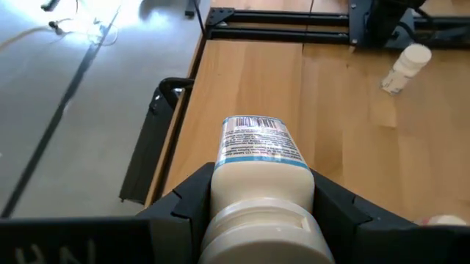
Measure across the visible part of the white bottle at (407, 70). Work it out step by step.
Real size ~ 3.6 cm
Edges: (397, 61), (413, 75)
Size in pixels = sqrt((413 - 397)**2 + (75 - 61)**2) = 21 px
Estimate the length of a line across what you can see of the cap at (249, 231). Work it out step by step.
Real size ~ 3.2 cm
Edges: (207, 231), (320, 231)
Size in pixels = 320 - 207 = 113 px
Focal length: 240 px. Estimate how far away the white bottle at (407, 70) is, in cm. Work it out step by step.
Distance = focal length * real size / size in pixels = 240 * 3.6 / 21 = 41.1 cm
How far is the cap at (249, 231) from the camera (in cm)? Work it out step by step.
Distance = focal length * real size / size in pixels = 240 * 3.2 / 113 = 6.8 cm
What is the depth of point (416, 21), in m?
0.510
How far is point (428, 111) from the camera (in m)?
0.429
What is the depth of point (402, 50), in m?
0.479
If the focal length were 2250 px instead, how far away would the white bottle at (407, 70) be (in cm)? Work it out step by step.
Distance = focal length * real size / size in pixels = 2250 * 3.6 / 21 = 385.7 cm
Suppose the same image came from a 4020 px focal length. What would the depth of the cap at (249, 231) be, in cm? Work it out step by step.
Distance = focal length * real size / size in pixels = 4020 * 3.2 / 113 = 113.8 cm
